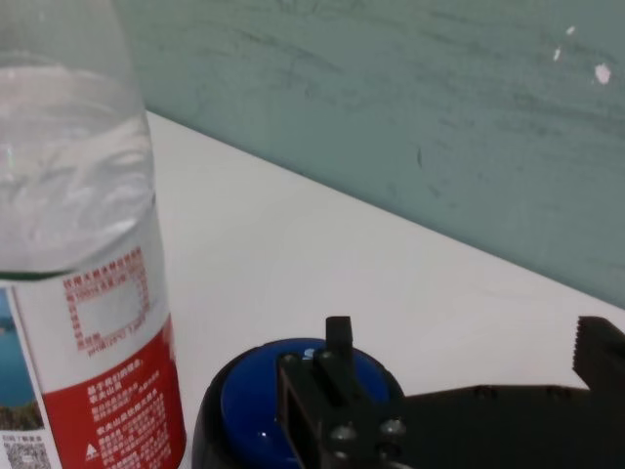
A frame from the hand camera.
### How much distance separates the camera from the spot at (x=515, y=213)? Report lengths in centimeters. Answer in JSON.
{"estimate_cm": 37.1}

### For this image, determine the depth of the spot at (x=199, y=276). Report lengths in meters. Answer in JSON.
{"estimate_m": 0.360}

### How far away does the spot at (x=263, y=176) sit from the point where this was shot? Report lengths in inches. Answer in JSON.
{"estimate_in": 19.4}

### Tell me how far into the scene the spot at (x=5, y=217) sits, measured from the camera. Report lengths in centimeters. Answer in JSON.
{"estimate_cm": 12.4}

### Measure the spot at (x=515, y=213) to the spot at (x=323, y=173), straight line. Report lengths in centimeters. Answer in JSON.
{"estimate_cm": 16.8}

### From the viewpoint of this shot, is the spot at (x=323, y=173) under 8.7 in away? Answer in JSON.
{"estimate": false}

